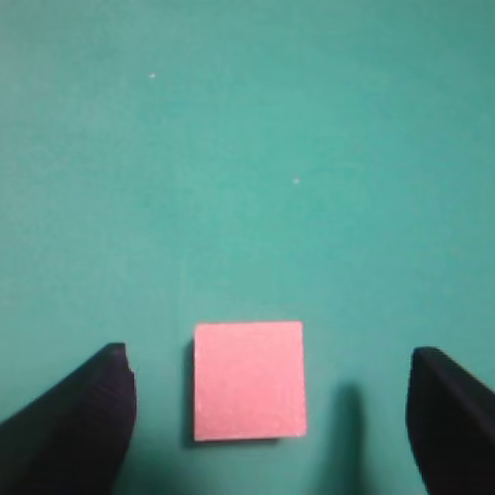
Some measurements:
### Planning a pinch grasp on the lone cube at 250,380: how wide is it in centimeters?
Roughly 3 cm.

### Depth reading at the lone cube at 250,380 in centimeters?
Roughly 14 cm.

